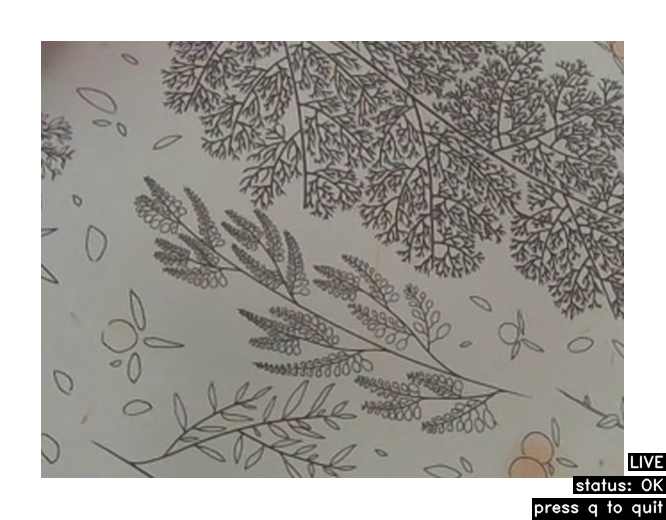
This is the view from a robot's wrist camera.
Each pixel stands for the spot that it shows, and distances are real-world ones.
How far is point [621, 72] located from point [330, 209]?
It comes to 10.0 centimeters.
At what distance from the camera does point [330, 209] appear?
About 18.8 centimeters from the camera.
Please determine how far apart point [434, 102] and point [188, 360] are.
Best guess: 9.7 centimeters.
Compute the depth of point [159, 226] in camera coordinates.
It's about 18.3 centimeters away.
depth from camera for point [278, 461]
Roughly 17.2 centimeters.
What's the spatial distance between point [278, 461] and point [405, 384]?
Looks like 3.6 centimeters.
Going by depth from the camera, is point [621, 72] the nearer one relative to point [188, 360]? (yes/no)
No.
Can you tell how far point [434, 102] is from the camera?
Estimated at 19.8 centimeters.
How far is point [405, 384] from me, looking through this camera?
The camera is 17.9 centimeters from point [405, 384].
